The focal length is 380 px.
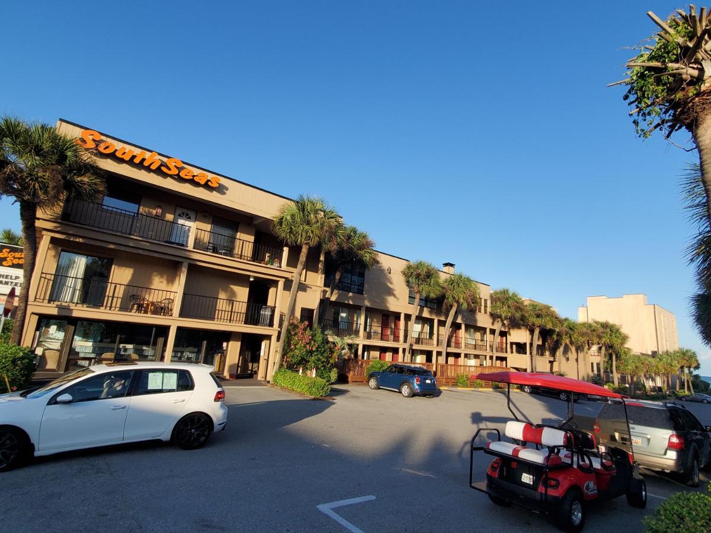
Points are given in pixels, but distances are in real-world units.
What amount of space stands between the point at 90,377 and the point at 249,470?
10.5 feet

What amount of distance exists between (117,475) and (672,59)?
1030 cm

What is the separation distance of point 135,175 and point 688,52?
18.1 m

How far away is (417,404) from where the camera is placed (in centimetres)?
1788

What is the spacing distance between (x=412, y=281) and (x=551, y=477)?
25541 millimetres

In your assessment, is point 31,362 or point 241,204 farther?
point 241,204

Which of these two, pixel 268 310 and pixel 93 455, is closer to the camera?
pixel 93 455

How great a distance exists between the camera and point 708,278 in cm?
896

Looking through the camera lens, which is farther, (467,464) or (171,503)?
(467,464)

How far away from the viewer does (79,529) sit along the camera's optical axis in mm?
4191

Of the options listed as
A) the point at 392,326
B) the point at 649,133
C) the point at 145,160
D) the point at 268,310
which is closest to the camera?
the point at 649,133

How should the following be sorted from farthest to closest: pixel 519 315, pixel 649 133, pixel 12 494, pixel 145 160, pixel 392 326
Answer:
pixel 519 315, pixel 392 326, pixel 145 160, pixel 649 133, pixel 12 494

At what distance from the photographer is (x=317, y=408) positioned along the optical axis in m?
13.6

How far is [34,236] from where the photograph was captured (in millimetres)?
12211

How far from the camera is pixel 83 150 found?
13281 millimetres

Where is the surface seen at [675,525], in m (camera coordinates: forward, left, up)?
(3.95, -3.30, -2.66)

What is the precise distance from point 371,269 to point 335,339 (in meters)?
7.35

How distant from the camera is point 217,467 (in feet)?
21.7

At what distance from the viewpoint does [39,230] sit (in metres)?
15.0

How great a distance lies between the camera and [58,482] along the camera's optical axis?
5461mm

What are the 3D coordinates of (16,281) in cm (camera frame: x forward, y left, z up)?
(1931, 1703, -76)

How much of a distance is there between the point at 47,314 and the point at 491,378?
16207 mm

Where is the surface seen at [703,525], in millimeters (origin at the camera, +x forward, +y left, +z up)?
(3775, -3417, -2549)
